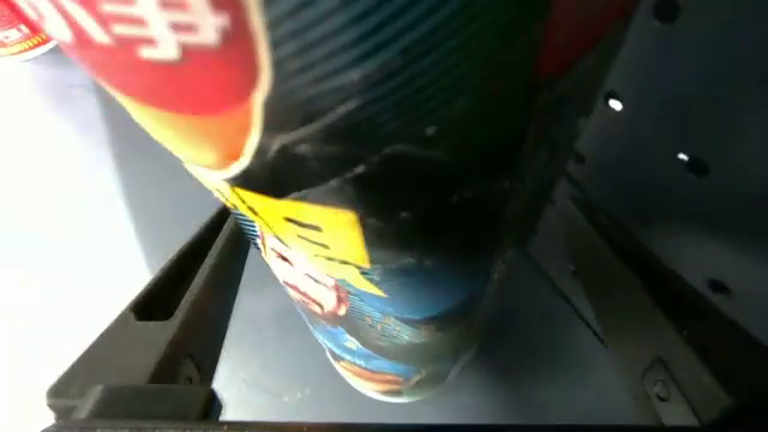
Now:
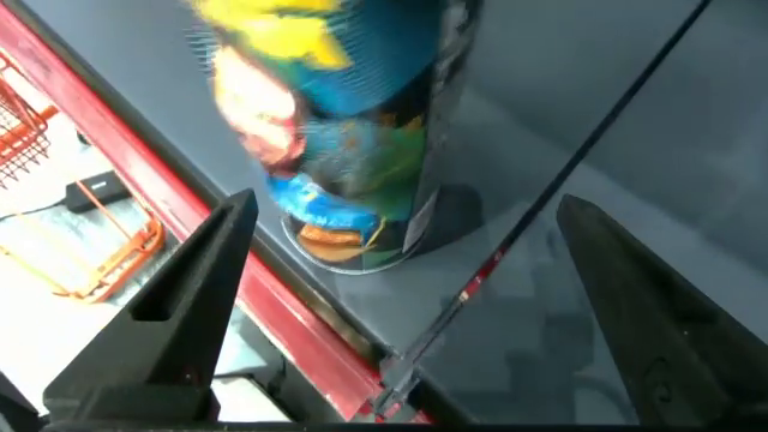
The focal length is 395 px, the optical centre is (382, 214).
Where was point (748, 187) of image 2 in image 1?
out of view
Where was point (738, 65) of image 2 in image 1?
out of view
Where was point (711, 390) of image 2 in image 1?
on the gripper
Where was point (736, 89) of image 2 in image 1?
out of view
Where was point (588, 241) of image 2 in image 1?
on the gripper
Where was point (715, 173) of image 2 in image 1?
out of view
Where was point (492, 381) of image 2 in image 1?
out of view
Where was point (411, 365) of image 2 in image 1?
out of view
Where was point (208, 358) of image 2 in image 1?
on the gripper
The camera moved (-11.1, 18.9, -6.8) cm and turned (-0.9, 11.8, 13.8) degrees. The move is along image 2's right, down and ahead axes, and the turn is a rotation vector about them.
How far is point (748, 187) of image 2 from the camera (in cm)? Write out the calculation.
Same point in image 1: out of view, so can't triangulate
Depth ≈ 19.6 cm
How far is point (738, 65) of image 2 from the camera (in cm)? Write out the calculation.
Same point in image 1: out of view, so can't triangulate
Depth ≈ 22.1 cm
